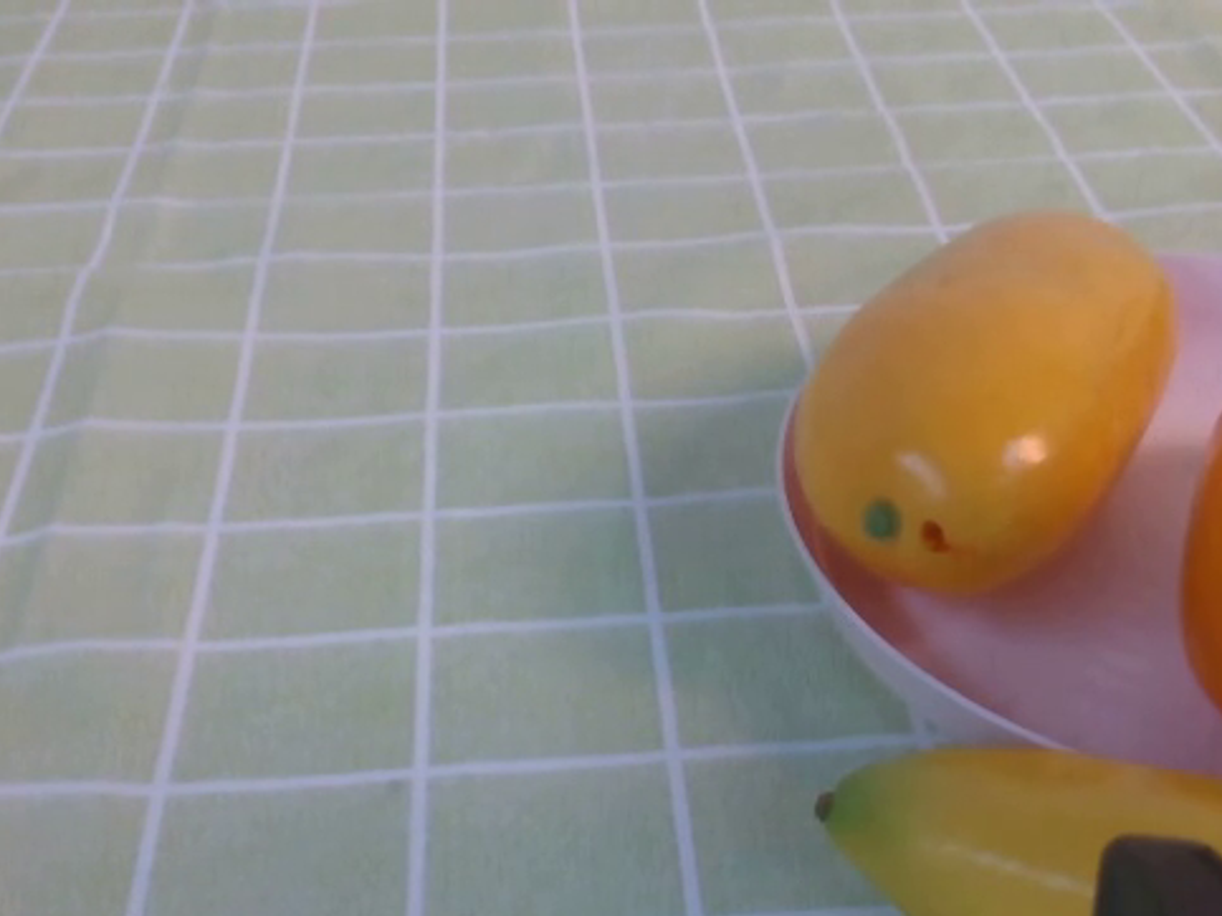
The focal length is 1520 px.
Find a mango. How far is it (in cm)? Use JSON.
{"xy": [977, 406], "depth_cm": 26.8}
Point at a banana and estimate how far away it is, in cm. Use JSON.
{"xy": [982, 841], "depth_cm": 23.3}
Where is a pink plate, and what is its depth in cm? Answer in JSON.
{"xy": [1068, 659], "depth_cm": 29.9}
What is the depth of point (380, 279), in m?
0.422
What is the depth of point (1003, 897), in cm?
23.1
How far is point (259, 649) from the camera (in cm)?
31.2
